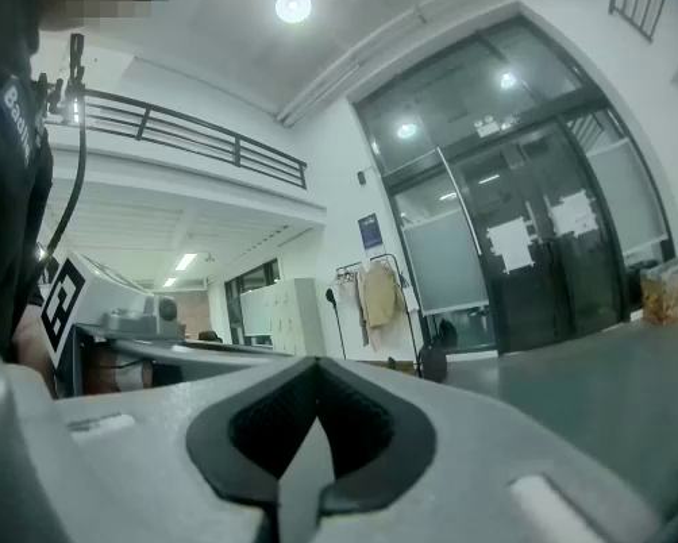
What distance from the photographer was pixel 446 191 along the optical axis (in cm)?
244.1

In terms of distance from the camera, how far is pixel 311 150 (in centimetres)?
334.7

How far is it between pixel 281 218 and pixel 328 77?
2661 mm

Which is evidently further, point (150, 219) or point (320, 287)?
point (320, 287)

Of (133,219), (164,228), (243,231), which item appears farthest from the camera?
(243,231)

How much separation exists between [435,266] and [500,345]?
127.0 centimetres

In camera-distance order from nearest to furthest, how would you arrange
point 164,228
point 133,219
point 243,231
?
point 133,219 → point 164,228 → point 243,231

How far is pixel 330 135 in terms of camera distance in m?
3.10

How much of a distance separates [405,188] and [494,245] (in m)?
1.41

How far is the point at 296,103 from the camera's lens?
295.5 centimetres

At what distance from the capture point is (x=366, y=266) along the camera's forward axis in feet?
8.48

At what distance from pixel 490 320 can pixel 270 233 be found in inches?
149.27

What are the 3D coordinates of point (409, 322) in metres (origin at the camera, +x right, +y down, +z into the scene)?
(0.825, 0.593, 2.318)

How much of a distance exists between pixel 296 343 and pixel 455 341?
2.28m

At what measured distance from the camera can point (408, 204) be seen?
2.77 metres

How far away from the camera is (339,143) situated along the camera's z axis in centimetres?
300.8

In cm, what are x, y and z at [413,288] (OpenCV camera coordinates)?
(103.2, 24.0, 275.8)

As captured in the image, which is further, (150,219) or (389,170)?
(389,170)

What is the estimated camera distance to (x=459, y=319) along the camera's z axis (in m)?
2.43

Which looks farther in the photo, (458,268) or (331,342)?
(331,342)

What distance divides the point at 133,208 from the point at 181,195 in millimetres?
1057

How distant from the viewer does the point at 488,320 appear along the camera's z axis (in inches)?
87.05

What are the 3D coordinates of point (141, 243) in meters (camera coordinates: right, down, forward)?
(-3.155, -0.381, 2.383)
